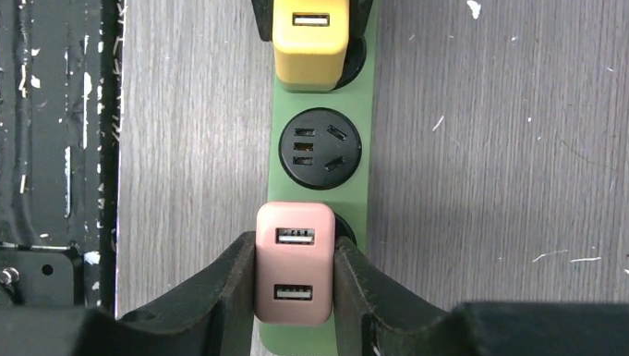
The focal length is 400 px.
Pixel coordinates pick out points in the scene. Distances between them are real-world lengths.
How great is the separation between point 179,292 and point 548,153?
0.21m

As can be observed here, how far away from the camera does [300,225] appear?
0.423ft

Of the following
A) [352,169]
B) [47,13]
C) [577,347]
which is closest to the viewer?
[577,347]

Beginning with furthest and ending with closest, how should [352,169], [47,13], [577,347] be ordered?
[47,13] > [352,169] > [577,347]

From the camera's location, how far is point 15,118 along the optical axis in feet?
0.70

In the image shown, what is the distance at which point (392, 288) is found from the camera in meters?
0.09

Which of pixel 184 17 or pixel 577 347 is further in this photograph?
pixel 184 17

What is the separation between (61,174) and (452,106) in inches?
8.64

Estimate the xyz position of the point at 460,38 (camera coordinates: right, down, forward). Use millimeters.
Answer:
(79, -75, 222)

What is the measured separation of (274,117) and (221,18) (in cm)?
7.9

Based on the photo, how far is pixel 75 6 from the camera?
0.21 metres

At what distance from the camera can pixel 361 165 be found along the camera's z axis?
17.8cm

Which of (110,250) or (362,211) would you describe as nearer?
(362,211)

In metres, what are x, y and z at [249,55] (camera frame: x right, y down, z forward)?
(-0.035, -0.066, 0.219)

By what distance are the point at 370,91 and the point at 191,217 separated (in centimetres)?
11.8

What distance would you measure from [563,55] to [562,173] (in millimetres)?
64

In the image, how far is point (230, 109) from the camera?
0.22 m

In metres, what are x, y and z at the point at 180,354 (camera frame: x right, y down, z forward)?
(-0.019, 0.025, 0.054)

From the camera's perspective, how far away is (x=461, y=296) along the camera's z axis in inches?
8.85

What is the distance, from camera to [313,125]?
0.18 m

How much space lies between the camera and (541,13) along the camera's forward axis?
0.731ft

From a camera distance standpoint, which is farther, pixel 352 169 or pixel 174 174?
pixel 174 174

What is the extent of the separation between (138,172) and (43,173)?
53mm
